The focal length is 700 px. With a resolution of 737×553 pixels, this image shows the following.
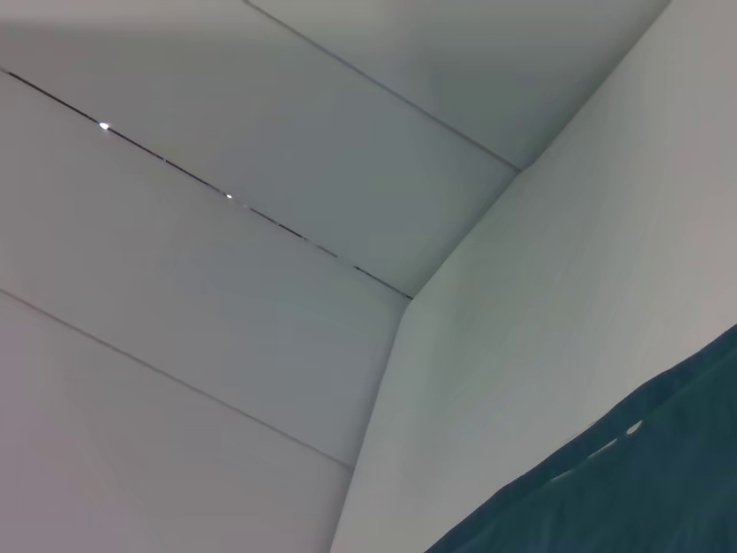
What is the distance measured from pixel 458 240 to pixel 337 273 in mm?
237

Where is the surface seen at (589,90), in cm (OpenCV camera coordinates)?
(29.5, -26.1, 97.1)

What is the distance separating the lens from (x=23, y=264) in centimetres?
105.4

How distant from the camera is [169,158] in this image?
48.57 inches

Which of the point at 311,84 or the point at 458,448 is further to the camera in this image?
the point at 311,84

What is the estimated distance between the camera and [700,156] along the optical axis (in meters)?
0.594

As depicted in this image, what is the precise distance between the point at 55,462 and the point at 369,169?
0.632 meters

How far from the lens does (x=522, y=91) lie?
3.283 feet

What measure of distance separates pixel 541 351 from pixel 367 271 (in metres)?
0.661

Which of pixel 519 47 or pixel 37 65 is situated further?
pixel 37 65

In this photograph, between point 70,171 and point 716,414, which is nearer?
point 716,414

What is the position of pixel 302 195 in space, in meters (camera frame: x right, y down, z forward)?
(-0.129, -0.148, 1.227)

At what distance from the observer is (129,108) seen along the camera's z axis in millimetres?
1191

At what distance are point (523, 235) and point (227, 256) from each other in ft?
1.767

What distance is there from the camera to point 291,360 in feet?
3.804

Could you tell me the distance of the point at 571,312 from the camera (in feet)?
2.179

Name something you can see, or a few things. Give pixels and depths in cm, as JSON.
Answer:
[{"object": "shirt", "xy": [645, 490], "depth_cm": 43.8}]

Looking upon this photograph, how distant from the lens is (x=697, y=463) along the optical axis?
0.408 m
